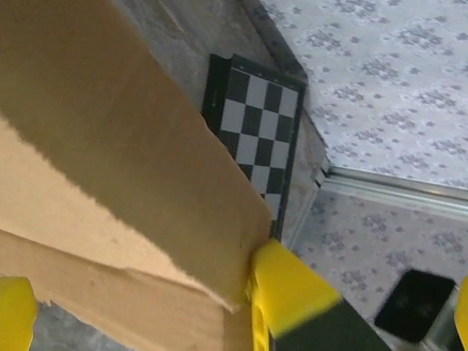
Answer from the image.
From fingertips to the box at (95, 116), what's the distance?
A. 0.04 meters
B. 0.07 meters
Answer: B
